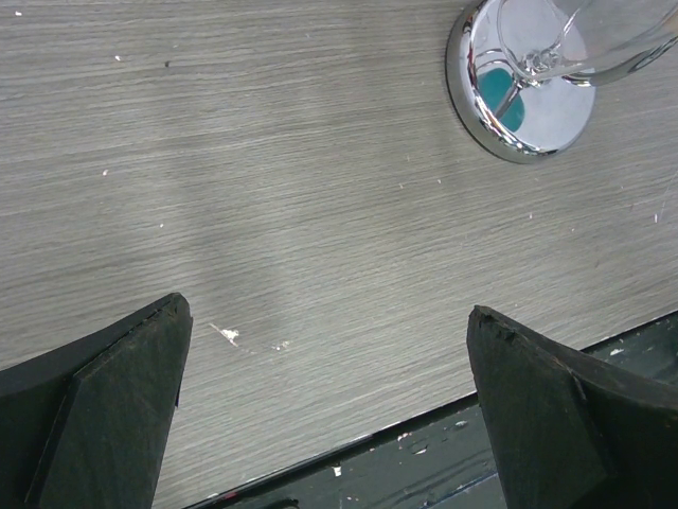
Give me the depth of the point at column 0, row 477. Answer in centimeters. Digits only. 6.4
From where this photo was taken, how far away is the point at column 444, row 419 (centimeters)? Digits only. 36.0
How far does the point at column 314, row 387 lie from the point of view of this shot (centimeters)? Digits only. 32.4
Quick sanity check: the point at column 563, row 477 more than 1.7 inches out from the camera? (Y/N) Y.
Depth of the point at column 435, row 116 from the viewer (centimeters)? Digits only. 36.6
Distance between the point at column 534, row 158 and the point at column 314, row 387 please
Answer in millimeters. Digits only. 262
